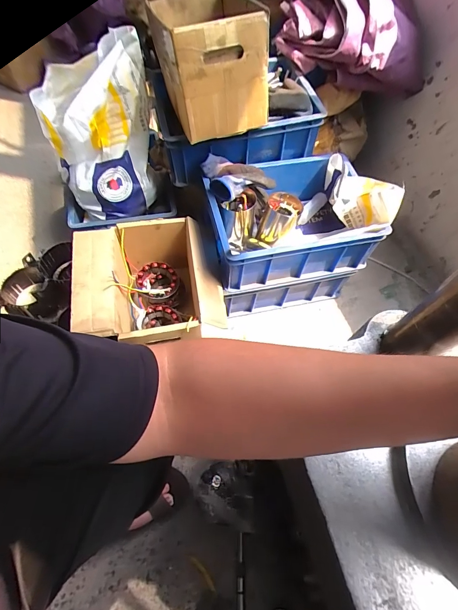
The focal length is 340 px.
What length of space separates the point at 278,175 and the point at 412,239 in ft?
1.732

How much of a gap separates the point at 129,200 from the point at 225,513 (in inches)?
30.59

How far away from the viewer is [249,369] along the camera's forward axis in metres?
0.268

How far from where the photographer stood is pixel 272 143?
0.828m

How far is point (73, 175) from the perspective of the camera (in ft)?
2.794

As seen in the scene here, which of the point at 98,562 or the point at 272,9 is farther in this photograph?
the point at 272,9

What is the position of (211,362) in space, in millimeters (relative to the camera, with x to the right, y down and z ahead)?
(-14, 48, 279)

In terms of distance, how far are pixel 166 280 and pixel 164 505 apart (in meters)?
0.563

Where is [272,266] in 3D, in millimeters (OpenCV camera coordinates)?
(104, -93, 804)

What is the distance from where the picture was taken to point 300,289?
0.930 meters

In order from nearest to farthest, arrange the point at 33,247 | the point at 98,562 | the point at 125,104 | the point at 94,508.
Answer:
the point at 94,508, the point at 98,562, the point at 125,104, the point at 33,247

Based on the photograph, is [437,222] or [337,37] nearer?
[337,37]

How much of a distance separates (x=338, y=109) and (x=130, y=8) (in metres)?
1.105

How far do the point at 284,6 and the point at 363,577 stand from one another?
1.223 metres

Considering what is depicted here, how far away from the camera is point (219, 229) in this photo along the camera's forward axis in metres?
0.774

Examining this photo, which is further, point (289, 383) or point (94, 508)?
point (94, 508)

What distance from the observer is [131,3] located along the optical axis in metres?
1.377

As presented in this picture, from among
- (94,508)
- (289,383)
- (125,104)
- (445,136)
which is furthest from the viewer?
(445,136)

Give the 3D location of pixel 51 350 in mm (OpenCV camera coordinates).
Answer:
(-128, 33, 241)

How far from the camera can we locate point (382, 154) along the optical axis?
1164 millimetres

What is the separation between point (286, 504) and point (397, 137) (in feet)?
3.698

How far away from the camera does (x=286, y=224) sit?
0.838m

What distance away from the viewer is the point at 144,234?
878 mm
